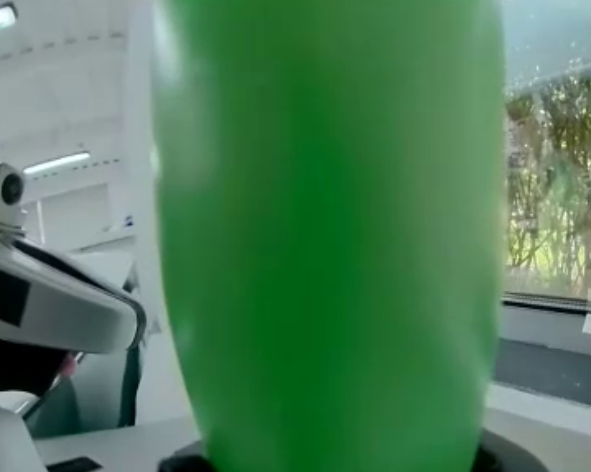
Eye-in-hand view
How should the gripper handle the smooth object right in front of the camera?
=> Hold it around its sides with a gentle but steady grip so it doesn't slip or get squashed.
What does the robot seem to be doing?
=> Gripping or moving a green object
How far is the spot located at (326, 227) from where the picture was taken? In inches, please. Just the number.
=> 1.7
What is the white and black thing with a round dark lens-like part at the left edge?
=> Part of a robot
